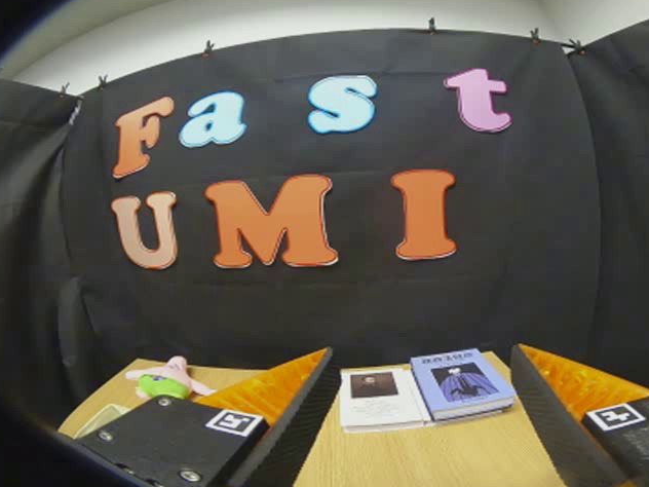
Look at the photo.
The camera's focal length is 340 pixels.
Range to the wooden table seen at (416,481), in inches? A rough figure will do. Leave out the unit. 16
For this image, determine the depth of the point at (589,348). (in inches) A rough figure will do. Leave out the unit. 33
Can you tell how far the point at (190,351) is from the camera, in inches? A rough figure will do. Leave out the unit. 40
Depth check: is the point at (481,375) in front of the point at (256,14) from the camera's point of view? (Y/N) Y
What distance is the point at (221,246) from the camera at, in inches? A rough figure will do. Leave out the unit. 38
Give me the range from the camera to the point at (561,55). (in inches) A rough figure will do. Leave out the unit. 31
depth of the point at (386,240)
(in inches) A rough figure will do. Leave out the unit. 36
